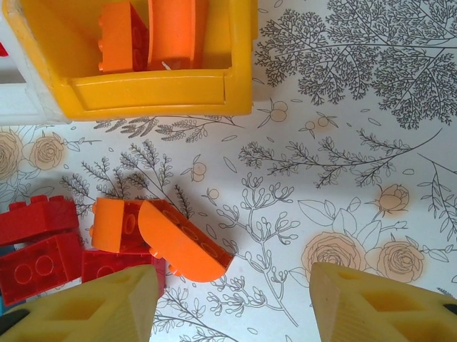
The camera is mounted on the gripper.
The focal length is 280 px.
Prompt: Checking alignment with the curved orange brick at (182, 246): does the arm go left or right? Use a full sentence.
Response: The curved orange brick at (182, 246) lies to the gripper's left.

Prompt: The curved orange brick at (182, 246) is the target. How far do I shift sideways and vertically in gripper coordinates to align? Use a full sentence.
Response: It's 1.1 in to the left and 1.4 in down in the gripper's frame.

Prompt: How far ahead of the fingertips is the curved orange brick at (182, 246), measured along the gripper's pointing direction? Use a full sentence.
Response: Ignoring sideways offset, the curved orange brick at (182, 246) is ahead of the fingertips along the tool axis by 2.3 in.

